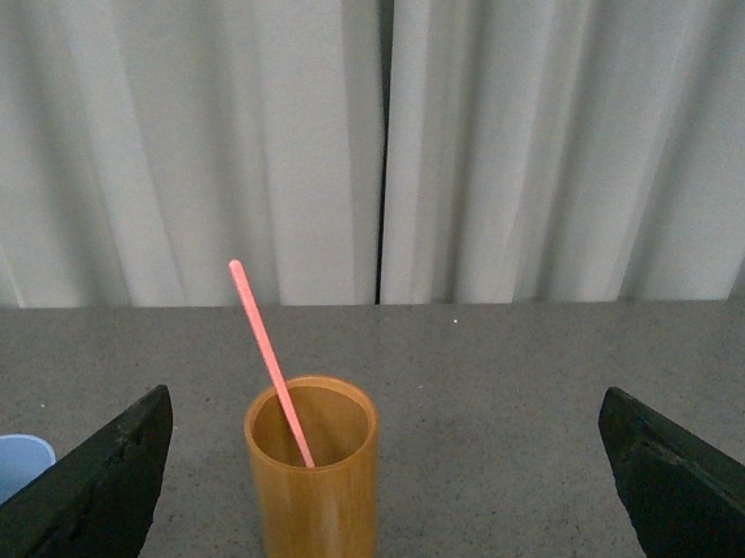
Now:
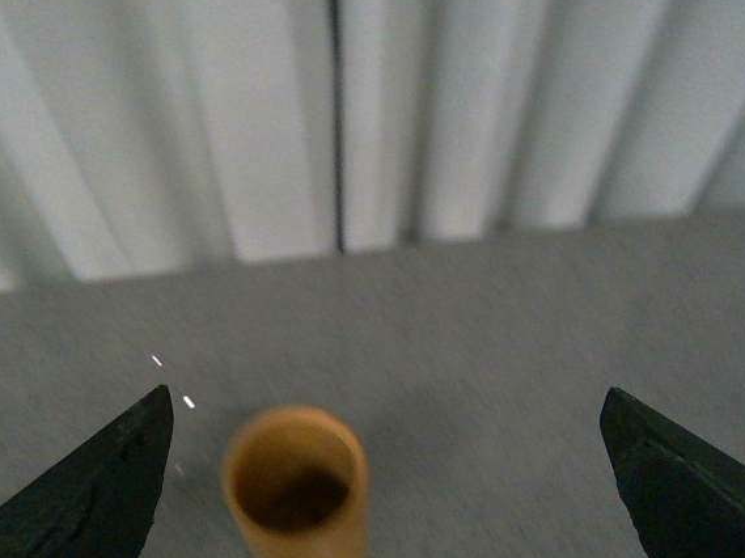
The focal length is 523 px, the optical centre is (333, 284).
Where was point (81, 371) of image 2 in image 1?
[125, 374]
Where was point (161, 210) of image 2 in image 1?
[219, 247]
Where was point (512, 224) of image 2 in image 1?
[545, 296]
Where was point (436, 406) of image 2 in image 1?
[453, 438]
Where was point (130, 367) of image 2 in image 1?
[169, 376]
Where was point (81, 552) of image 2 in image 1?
on the gripper
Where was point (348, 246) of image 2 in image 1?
[384, 298]
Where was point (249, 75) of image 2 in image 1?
[309, 130]
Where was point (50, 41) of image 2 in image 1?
[153, 91]
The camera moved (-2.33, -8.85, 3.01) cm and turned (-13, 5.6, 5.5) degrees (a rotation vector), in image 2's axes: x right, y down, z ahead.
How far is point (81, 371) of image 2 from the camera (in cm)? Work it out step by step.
Match in image 1: (125, 374)
Lens distortion: small
With the camera's turn undone = (125, 374) rotated by (13, -5.6, -5.5) degrees = (72, 278)
Parallax in y = 278 - 371 = -93 px
Pixels from centre = 278 - 284 = -6 px
Depth = (focal length · move down - pixels from centre · move ahead) / parallax = (523 · (-8.85) - (-6) · 3.01) / (-93) = (-4628.55 - (-18.06)) / (-93) = -4610.49 / (-93) = 49.6 cm
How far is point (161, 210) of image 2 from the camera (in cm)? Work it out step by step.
Match in image 1: (219, 247)
Lens distortion: small
With the camera's turn undone = (219, 247) rotated by (13, -5.6, -5.5) degrees = (149, 136)
Parallax in y = 136 - 210 = -74 px
Pixels from centre = 136 - 284 = -148 px
Depth = (focal length · move down - pixels from centre · move ahead) / parallax = (523 · (-8.85) - (-148) · 3.01) / (-74) = (-4628.55 - (-445.48)) / (-74) = -4183.07 / (-74) = 56.5 cm
